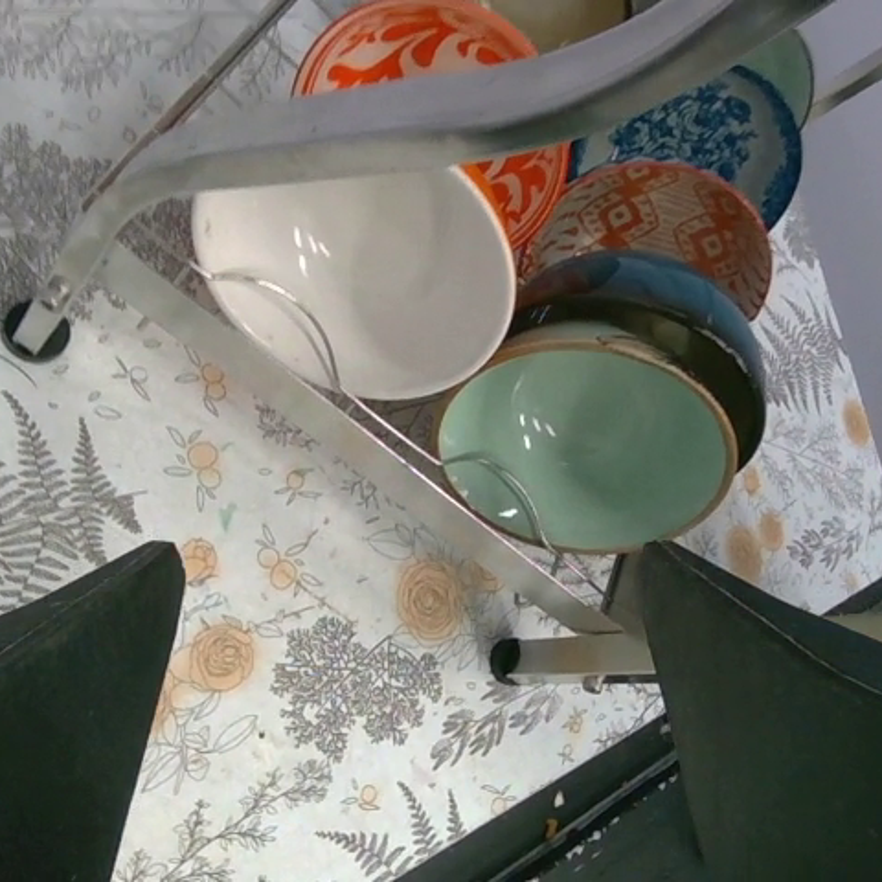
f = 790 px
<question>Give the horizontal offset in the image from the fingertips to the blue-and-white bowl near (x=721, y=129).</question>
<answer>165 millimetres to the right.</answer>
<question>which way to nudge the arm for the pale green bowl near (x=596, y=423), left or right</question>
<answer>Right.</answer>
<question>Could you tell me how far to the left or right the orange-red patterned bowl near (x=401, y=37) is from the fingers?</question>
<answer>7 millimetres to the left.</answer>
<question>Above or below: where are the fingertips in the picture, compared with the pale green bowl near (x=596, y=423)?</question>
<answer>Below.</answer>
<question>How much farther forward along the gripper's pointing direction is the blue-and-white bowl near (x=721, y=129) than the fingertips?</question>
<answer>About 332 millimetres.</answer>
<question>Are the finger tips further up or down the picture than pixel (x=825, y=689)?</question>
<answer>Up.</answer>
